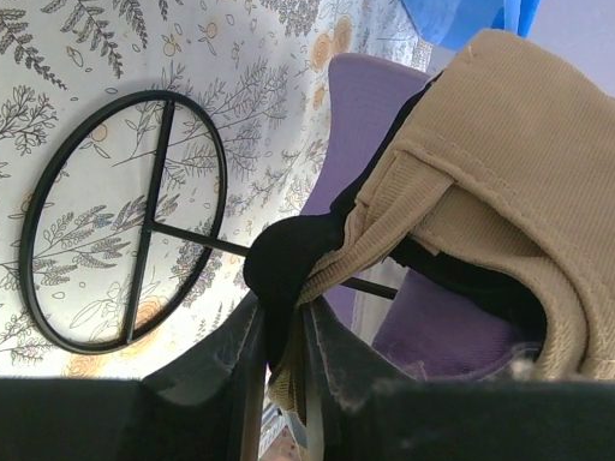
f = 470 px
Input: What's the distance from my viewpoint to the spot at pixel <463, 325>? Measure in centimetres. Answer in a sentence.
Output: By my estimate, the spot at pixel <463, 325> is 14.1 cm from the camera.
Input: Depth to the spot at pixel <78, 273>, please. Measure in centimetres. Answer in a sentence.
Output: The camera sees the spot at pixel <78, 273> at a depth of 21.9 cm.
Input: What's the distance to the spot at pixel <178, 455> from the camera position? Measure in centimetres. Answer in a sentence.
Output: The spot at pixel <178, 455> has a depth from the camera of 4.8 cm.
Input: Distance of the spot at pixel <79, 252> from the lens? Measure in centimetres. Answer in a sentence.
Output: The camera depth at the spot at pixel <79, 252> is 21.6 cm.
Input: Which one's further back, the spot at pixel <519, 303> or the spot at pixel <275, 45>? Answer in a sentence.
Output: In terms of distance to the camera, between the spot at pixel <519, 303> and the spot at pixel <275, 45> the larger belongs to the spot at pixel <275, 45>.
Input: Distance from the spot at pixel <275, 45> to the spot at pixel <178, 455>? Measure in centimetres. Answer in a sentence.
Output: The distance separating the spot at pixel <178, 455> and the spot at pixel <275, 45> is roughly 30.4 cm.
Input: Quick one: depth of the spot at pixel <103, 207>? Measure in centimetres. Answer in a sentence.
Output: Along the camera's viewing axis, the spot at pixel <103, 207> is 22.0 cm out.
